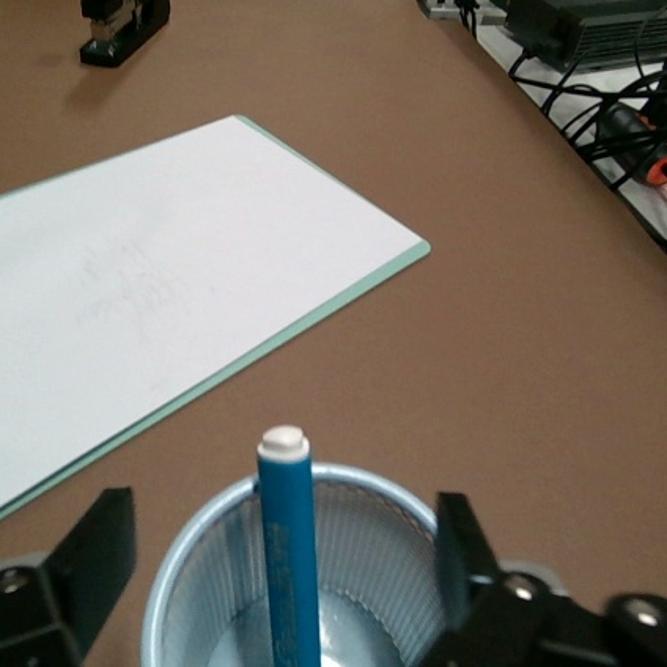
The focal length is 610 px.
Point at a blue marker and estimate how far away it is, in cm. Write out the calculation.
Pixel: (283, 543)
Opposite edges: (264, 547), (316, 545)
Apparent span = √((316 - 264)² + (547 - 545)²) = 52 px
Physical span ≈ 1.4 cm
Depth = focal length × physical span / apparent span = 610 × 1.4 / 52 = 16.4 cm
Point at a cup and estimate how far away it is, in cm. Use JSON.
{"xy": [200, 573], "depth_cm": 18.0}
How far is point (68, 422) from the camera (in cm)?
29.6
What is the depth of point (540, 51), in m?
0.66
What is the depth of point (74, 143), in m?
0.47
